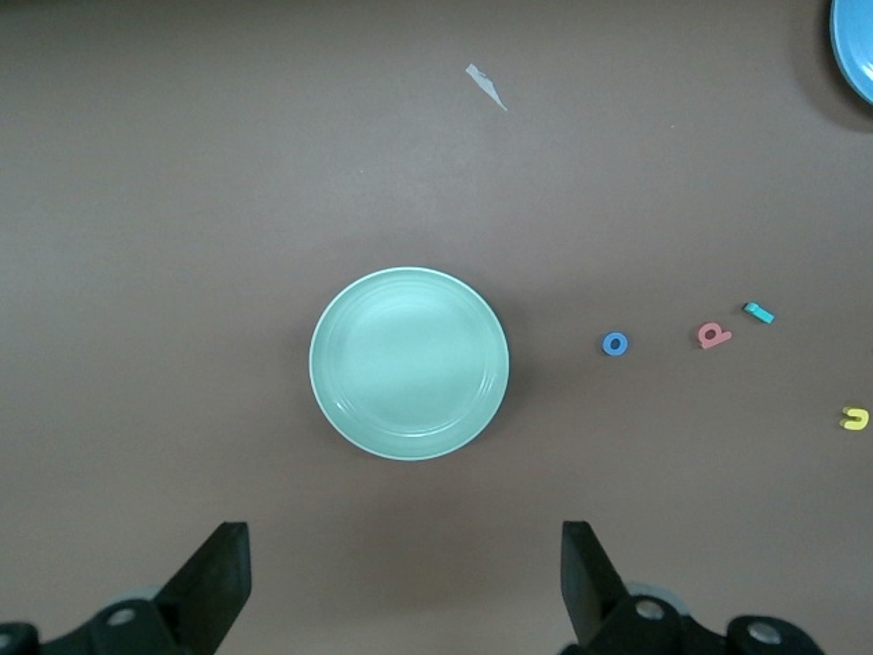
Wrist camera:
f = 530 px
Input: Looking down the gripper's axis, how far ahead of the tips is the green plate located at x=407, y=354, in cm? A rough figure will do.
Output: about 38 cm
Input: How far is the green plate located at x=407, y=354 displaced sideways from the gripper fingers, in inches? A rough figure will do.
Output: 1 in left
